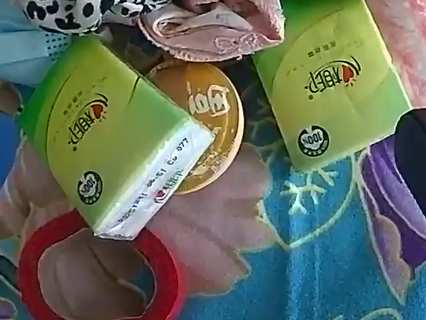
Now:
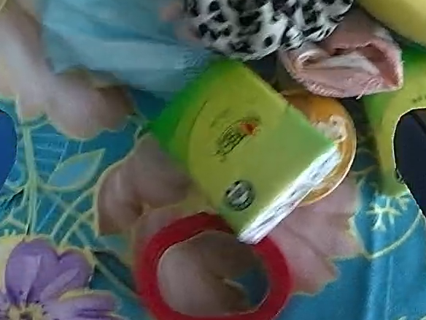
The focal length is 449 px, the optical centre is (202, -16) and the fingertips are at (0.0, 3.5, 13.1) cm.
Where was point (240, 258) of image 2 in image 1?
[127, 256]
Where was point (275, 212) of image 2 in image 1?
[135, 202]
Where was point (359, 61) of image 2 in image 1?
[225, 15]
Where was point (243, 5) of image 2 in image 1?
out of view
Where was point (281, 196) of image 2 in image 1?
[132, 184]
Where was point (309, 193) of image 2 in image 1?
[186, 178]
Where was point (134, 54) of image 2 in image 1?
[3, 47]
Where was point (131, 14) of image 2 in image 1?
[1, 7]
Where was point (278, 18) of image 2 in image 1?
out of view
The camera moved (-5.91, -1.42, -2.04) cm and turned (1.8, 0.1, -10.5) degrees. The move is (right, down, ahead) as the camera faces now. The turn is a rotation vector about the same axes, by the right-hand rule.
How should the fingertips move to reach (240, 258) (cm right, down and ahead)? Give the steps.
In image 1: (127, 256)
Lens distortion: too large to triangulate
Depth by eye ~ 15.8 cm
Right of the camera ~ 1.5 cm
Down from the camera ~ 11.1 cm
From the fingertips = (right, down, depth) - fingertips = (1.5, 11.1, 15.8) - (0.0, 3.5, 13.1) = (1.5, 7.6, 2.7) cm
If I closed now, would that point be between the fingertips? no
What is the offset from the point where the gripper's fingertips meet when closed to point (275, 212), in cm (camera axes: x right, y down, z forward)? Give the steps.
In image 1: (135, 202)
Lens distortion: too large to triangulate
Depth by eye ~ 14.3 cm
Right of the camera ~ 2.6 cm
Down from the camera ~ 8.0 cm
From the fingertips = (right, down, depth) - fingertips = (2.6, 8.0, 14.3) - (0.0, 3.5, 13.1) = (2.6, 4.5, 1.2) cm
If I closed now, would that point be between the fingertips? no
